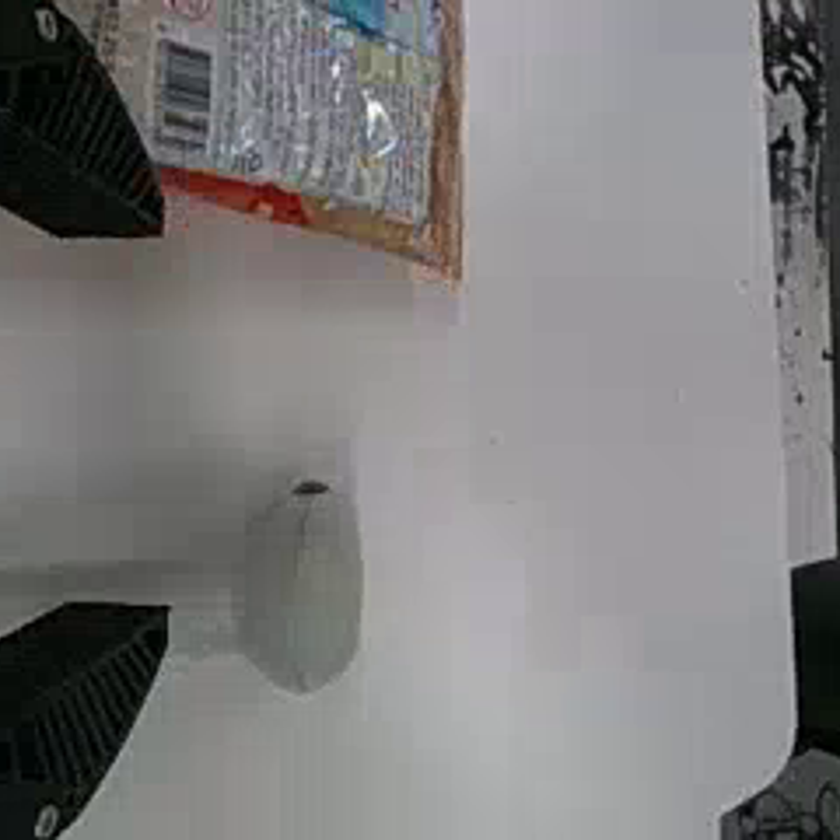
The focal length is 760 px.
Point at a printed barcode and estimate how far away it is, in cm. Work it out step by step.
Pixel: (183, 131)
Edge pixels: (185, 47), (185, 148)
Size in pixels = 148 - 47 = 101 px
Actual size: about 3.1 cm
Distance = focal length * actual size / size in pixels = 760 * 3.1 / 101 = 23.3 cm
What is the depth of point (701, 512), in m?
0.45
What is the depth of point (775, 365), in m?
0.48
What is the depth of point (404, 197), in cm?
29.3
